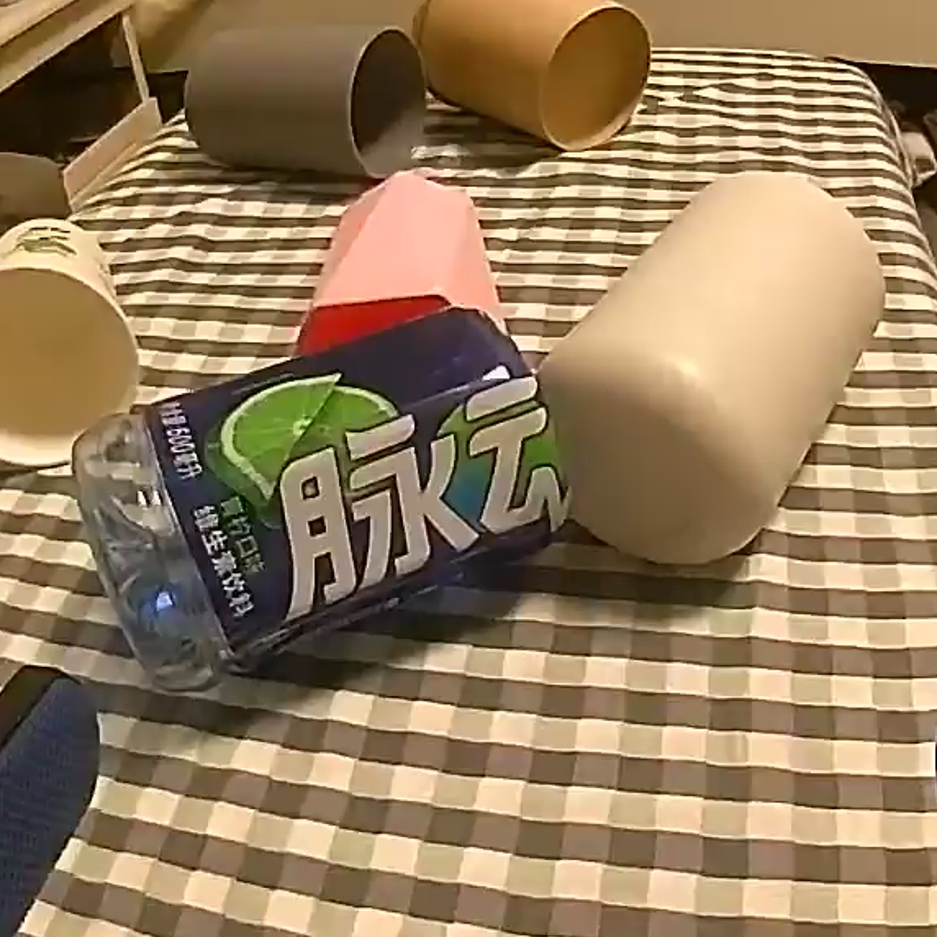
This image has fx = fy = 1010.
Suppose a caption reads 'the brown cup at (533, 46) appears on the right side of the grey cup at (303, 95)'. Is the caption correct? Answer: Yes.
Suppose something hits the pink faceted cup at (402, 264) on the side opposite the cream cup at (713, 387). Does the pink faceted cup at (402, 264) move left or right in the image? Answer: Right.
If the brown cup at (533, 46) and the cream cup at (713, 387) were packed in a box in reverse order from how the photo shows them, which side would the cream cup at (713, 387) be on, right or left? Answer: Left.
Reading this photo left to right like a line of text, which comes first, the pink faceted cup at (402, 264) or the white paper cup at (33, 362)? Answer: The white paper cup.
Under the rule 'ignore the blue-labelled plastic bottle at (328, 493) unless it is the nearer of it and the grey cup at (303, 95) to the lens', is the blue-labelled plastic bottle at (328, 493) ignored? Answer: No.
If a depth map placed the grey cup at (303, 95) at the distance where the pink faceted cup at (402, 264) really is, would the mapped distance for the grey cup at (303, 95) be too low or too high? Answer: Too low.
